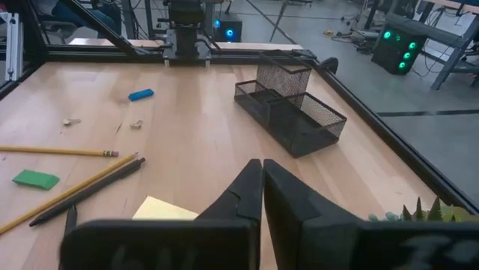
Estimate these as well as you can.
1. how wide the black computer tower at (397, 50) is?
49.3 centimeters.
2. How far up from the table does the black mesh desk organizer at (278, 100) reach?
9.3 centimeters.
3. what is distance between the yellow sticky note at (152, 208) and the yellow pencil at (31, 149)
22.8 centimeters.
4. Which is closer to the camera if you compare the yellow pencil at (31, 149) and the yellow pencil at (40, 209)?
The yellow pencil at (40, 209).
